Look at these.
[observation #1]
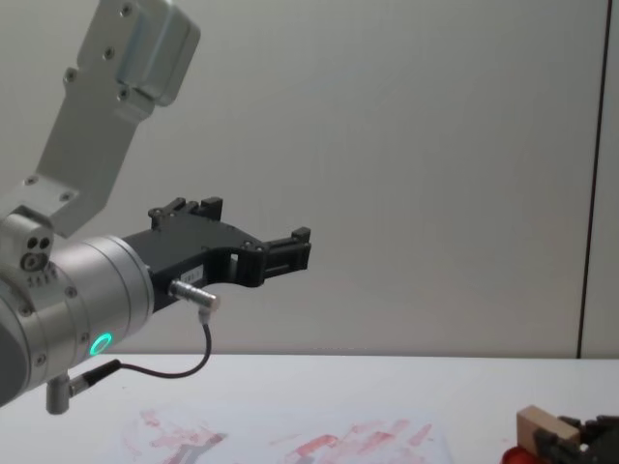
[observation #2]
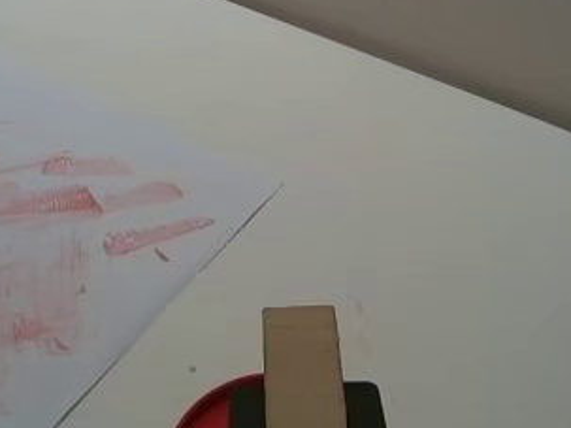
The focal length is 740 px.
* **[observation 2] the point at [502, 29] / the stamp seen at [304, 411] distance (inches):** 11.1
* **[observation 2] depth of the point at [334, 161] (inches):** 12.3
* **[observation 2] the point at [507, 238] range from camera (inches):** 11.4
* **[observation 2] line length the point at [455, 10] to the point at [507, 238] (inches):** 5.8
